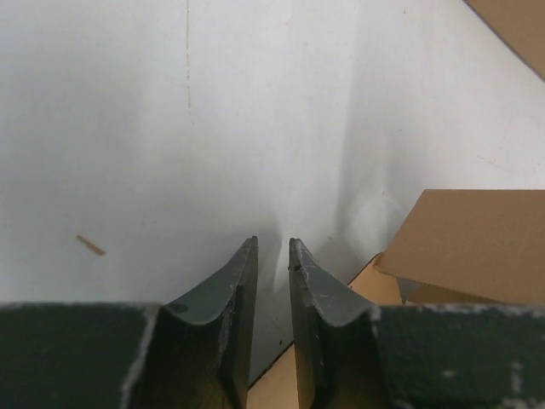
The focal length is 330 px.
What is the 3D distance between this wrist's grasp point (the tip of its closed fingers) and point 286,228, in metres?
0.023

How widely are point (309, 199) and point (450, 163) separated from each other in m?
0.148

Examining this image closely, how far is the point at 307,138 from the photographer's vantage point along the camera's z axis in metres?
0.179

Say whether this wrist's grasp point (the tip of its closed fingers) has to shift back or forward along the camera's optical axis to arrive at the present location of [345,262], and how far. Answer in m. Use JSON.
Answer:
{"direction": "forward", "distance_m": 0.043}

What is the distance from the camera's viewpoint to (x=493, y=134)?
305mm

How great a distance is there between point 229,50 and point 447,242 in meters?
0.131

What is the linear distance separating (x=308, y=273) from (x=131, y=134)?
87mm

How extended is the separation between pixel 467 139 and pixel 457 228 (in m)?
0.167

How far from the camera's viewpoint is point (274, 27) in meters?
0.169

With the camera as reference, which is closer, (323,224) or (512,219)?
(512,219)

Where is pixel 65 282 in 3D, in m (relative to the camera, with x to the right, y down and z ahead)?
(-0.074, 0.026, 0.116)

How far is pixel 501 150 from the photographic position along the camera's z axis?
0.314 m

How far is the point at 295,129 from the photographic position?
174 mm

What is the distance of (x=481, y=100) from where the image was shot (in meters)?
0.293

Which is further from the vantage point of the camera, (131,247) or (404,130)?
(404,130)

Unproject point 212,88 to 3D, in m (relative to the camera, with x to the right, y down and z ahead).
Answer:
(-0.028, -0.053, 0.149)

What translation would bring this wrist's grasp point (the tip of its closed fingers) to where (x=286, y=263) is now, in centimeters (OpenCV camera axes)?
(0.7, 1.1, 2.0)

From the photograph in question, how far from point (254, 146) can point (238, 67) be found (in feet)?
0.123

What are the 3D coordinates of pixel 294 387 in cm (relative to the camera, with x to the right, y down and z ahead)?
(1.0, 9.2, 16.9)

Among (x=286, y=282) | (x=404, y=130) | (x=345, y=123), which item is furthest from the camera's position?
(x=404, y=130)

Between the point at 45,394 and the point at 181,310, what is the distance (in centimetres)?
4.5

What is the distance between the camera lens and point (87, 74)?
0.397 feet

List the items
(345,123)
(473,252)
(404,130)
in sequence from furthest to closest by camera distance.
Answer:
(404,130) → (345,123) → (473,252)

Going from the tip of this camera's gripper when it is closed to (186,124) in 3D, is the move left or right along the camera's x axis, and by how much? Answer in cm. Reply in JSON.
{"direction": "left", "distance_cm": 3.6}

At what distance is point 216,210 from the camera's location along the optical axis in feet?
0.487

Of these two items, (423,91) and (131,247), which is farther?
(423,91)

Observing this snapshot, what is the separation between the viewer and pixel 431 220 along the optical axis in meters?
0.157
